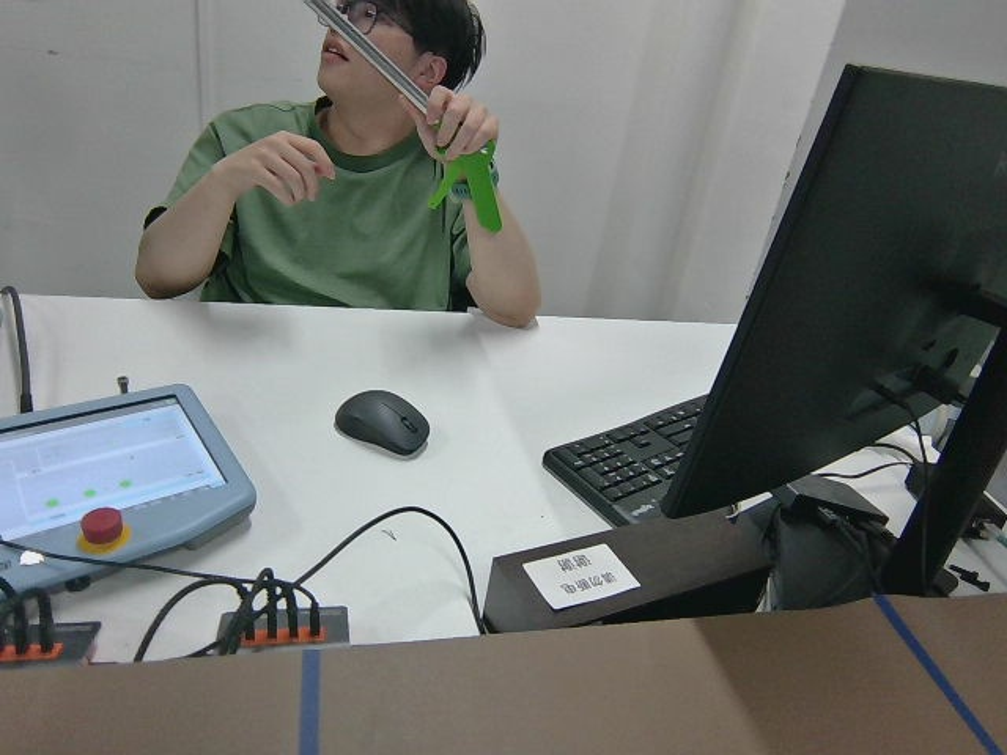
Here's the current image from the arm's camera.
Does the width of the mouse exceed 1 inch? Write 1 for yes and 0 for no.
1
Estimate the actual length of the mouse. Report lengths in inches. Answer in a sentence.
The estimate for the length of the mouse is 3.9 inches.
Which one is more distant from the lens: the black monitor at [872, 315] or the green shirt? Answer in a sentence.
Of the two, the black monitor at [872, 315] and the green shirt, the farther is the green shirt.
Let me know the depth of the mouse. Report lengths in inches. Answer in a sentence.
Seen from the camera, the mouse lies at a depth of 30.6 inches.
